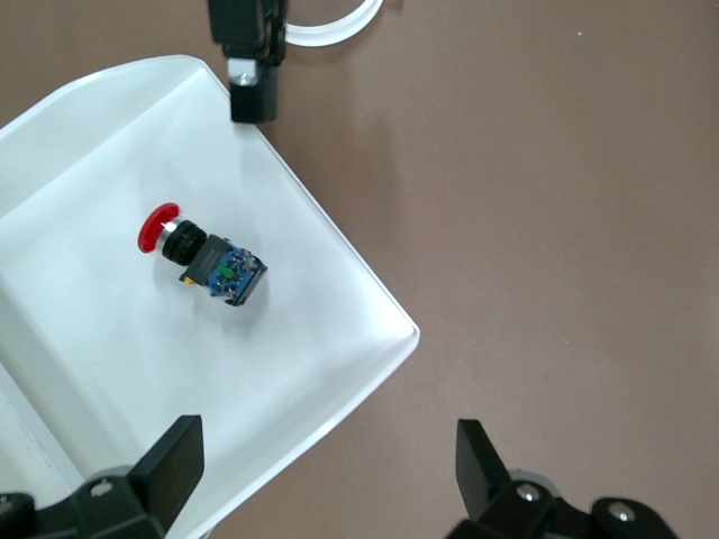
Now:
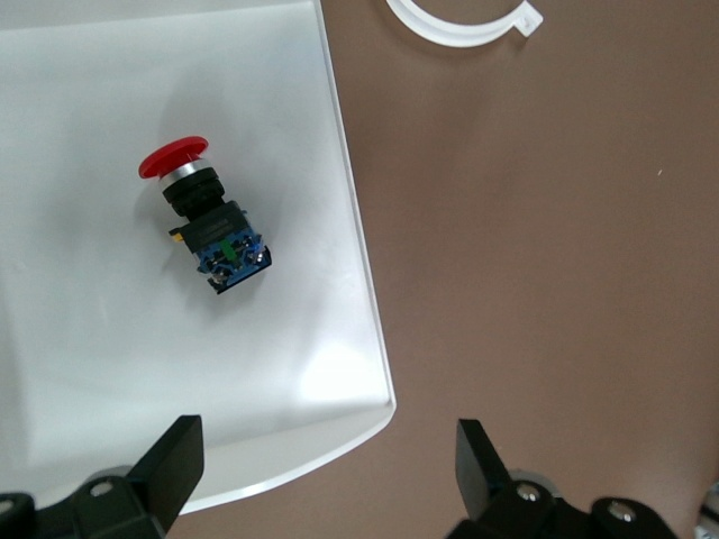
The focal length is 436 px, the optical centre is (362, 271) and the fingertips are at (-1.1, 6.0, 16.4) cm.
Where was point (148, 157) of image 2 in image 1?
[139, 235]
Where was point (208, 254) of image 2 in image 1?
[213, 280]
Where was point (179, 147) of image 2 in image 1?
[155, 216]
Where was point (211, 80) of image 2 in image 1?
[162, 162]
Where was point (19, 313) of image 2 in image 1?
[113, 392]
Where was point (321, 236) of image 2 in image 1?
[294, 229]
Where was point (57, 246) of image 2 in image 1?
[116, 333]
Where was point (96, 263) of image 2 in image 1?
[146, 331]
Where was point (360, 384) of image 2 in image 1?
[381, 325]
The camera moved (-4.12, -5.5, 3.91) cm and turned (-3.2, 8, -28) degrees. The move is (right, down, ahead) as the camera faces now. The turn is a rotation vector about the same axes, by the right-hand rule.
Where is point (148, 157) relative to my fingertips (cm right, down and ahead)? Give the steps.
Same point in image 1: (139, 235)
Lens distortion: small
Without the rotation = (139, 235) rotated by (3.2, -8, 28) degrees = (110, 81)
Disparity in y = 81 - 157 = -76 px
Pixels from centre = 81 - 271 = -190 px
Depth = (focal length · move down - pixels from centre · move ahead) / disparity = (436 · (-5.5) - (-190) · 3.91) / (-76) = (-2398 - (-742.9)) / (-76) = -1655.1 / (-76) = 21.8 cm
Right of the camera = (x - centre x) · depth / focal length = (148 - 362) · 21.8 / 436 = -10.7 cm
Down from the camera = (y - centre y) · depth / focal length = (157 - 271) · 21.8 / 436 = -5.7 cm
From the fingertips = (right, down, depth) - fingertips = (-10.7, -5.7, 21.8) - (-1.1, 6.0, 16.4) = (-9.6, -11.7, 5.4) cm
Between the fingers? no
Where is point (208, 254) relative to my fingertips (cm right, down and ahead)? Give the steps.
Same point in image 1: (213, 280)
Lens distortion: small
Without the rotation = (213, 280) rotated by (3.2, -8, 28) degrees = (163, 166)
Disparity in y = 166 - 254 = -88 px
Pixels from centre = 166 - 271 = -105 px
Depth = (focal length · move down - pixels from centre · move ahead) / disparity = (436 · (-5.5) - (-105) · 3.91) / (-88) = (-2398 - (-410.55)) / (-88) = -1987.45 / (-88) = 22.6 cm
Right of the camera = (x - centre x) · depth / focal length = (208 - 362) · 22.6 / 436 = -8.0 cm
Down from the camera = (y - centre y) · depth / focal length = (254 - 271) · 22.6 / 436 = -0.9 cm
From the fingertips = (right, down, depth) - fingertips = (-8.0, -0.9, 22.6) - (-1.1, 6.0, 16.4) = (-6.9, -6.9, 6.2) cm
Between the fingers? no
